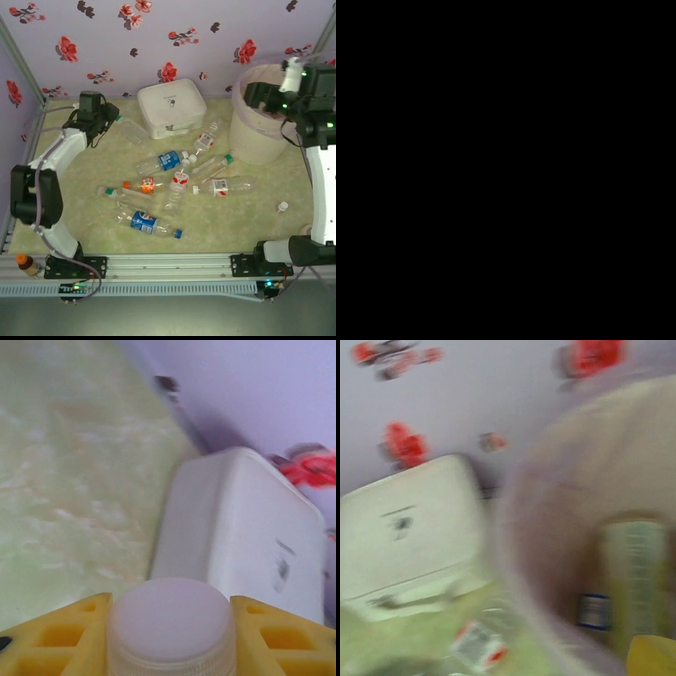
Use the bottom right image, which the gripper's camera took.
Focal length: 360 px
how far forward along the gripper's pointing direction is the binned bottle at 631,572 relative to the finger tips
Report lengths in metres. 0.249
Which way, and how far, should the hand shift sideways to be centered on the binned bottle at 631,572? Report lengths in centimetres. right 18.5
